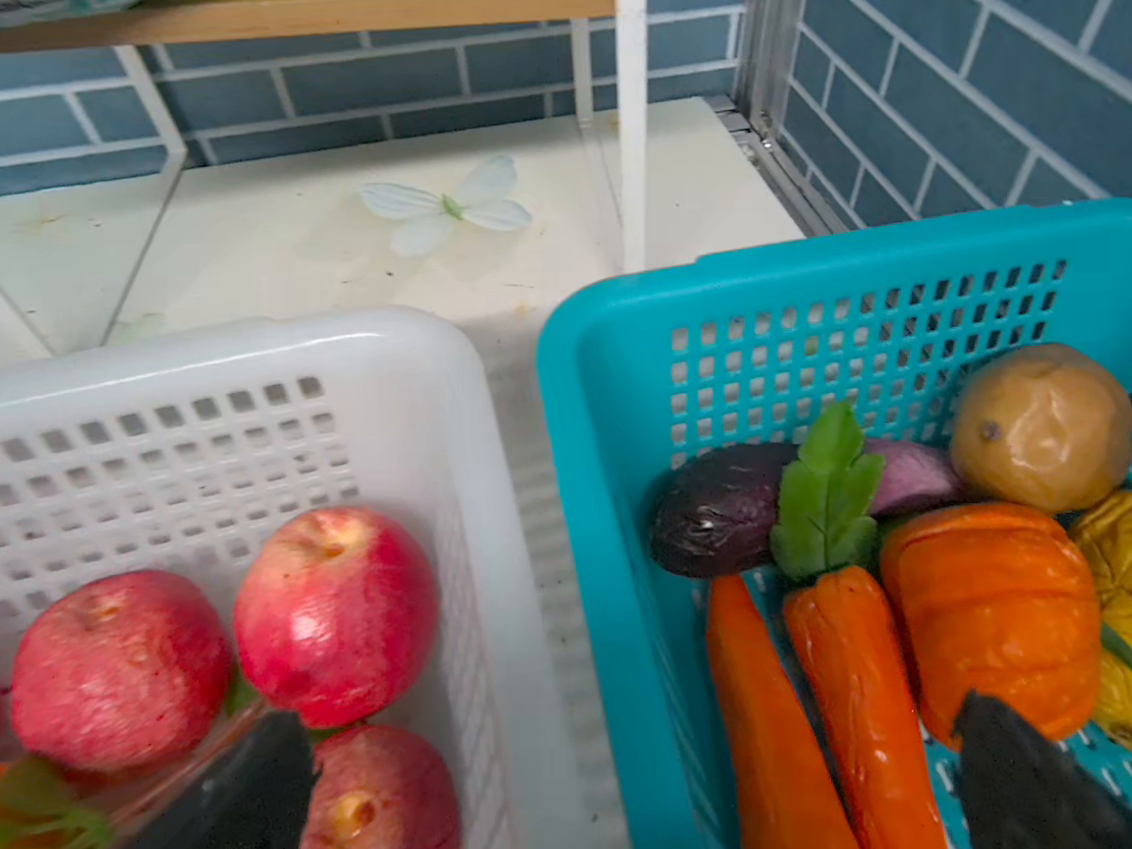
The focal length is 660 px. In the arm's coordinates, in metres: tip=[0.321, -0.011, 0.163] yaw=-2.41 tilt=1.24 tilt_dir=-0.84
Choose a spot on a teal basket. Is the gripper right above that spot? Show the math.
Teal basket: at (839, 251)
Going straight down, the gripper lands at: (619, 819)
Gap right in the picture ≈ 0.082 m
Gap up in the picture ≈ 0.165 m
Picture right, in the arm's axes = (cos(yaw), sin(yaw)) = (cos(-2.41), sin(-2.41)) = (-0.744, -0.668)
Picture up, in the arm's axes = (-sin(yaw), cos(yaw)) = (0.668, -0.744)
Move = gap right × picture right + gap up × picture up = 0.082 × (-0.744, -0.668) + 0.165 × (0.668, -0.744) = (0.049, -0.178) m
Goal = tip + move = (0.321, -0.011) + (0.049, -0.178) = (0.370, -0.189) m
Distance to move = √(0.049² + (-0.178)²) = 0.185 m
Lined up (within 0.02 m)? 0.185 ≥ 0.02, so no
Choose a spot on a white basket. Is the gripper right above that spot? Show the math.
White basket: at (73, 372)
Going straight down, the gripper lands at: (619, 819)
Gap right in the picture ≈ -0.164 m
Gap up in the picture ≈ 0.109 m
Picture right, in the arm's axes = (cos(yaw), sin(yaw)) = (cos(-2.41), sin(-2.41)) = (-0.744, -0.668)
Picture up, in the arm's axes = (-sin(yaw), cos(yaw)) = (0.668, -0.744)
Move = gap right × picture right + gap up × picture up = -0.164 × (-0.744, -0.668) + 0.109 × (0.668, -0.744) = (0.195, 0.028) m
Goal = tip + move = (0.321, -0.011) + (0.195, 0.028) = (0.516, 0.017) m
Distance to move = √(0.195² + 0.028²) = 0.197 m
Lined up (within 0.02 m)? 0.197 ≥ 0.02, so no
